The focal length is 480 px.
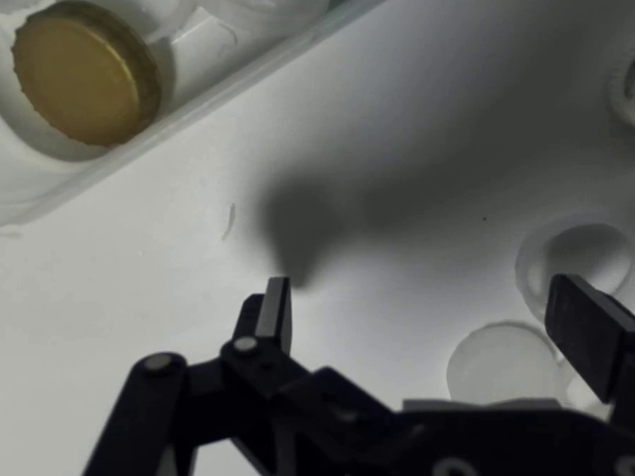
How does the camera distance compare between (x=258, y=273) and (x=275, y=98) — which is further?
(x=258, y=273)

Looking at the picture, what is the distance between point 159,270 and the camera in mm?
173

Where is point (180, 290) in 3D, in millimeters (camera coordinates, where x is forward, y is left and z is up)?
(176, 49, -19)

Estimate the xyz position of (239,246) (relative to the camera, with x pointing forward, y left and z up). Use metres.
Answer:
(0.168, 0.027, -0.003)

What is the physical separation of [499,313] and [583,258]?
33 millimetres

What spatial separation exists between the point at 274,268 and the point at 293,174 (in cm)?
3.5

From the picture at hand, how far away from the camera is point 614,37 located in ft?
0.448

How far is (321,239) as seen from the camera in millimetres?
165

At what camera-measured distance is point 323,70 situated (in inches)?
5.73

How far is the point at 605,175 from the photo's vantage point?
0.150 metres

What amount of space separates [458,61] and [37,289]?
0.165 metres

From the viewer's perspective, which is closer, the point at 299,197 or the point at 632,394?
the point at 632,394

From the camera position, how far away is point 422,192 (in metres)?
0.157

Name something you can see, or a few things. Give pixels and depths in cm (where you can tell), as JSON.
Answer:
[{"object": "gold cap", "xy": [86, 73], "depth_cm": 13.2}, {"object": "white disc", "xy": [503, 359], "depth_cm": 17.4}, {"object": "translucent ring-shaped cap", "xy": [531, 263]}]

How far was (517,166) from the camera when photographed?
15.1cm

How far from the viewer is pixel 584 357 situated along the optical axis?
137mm

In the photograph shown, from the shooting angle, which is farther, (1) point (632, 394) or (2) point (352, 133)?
(2) point (352, 133)

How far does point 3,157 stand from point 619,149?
19.3 cm
